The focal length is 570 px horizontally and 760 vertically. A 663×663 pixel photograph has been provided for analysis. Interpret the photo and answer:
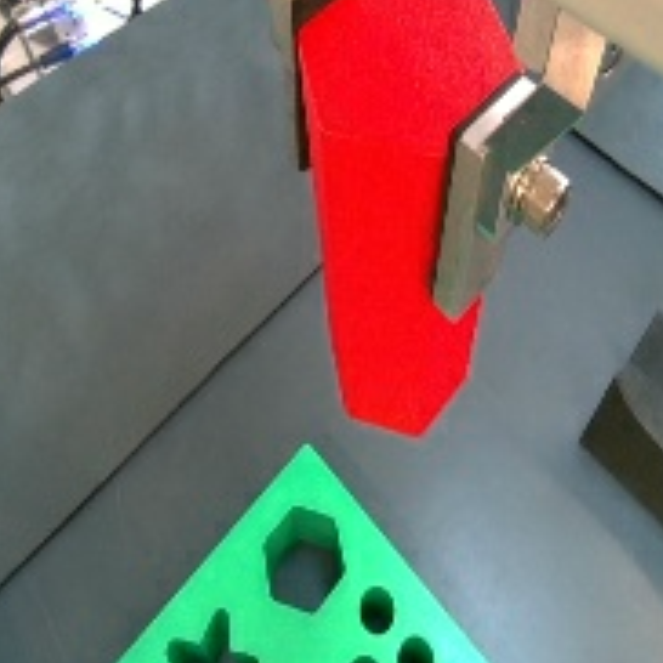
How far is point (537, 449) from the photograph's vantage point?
0.455 metres

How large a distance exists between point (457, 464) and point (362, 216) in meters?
0.351

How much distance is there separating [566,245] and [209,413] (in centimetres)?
35.6

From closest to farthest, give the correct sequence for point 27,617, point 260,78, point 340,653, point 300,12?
point 300,12, point 340,653, point 27,617, point 260,78

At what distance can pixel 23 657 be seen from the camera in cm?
39.6

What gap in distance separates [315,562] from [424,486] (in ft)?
0.315

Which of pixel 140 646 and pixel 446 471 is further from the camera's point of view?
pixel 446 471

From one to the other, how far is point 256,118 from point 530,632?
0.374m

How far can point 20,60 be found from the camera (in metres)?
0.673

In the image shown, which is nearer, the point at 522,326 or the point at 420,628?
the point at 420,628

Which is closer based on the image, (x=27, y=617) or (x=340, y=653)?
(x=340, y=653)

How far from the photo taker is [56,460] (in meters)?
0.427

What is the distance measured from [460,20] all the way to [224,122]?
374 mm

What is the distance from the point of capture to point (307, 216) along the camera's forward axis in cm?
53.3

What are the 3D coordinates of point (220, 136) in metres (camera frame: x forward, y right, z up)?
(0.479, -0.093, 0.123)

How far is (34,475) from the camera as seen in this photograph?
0.420 meters

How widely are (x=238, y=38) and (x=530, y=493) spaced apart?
36.6 centimetres

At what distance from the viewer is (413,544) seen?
0.424m

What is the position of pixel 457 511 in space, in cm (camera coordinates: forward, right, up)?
(43.4, 9.6, -10.3)

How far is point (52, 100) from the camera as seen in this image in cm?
41.3

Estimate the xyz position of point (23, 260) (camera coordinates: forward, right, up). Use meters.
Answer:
(0.410, -0.219, 0.038)

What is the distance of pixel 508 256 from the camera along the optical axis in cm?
54.3

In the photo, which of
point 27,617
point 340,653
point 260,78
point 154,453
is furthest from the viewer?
point 260,78
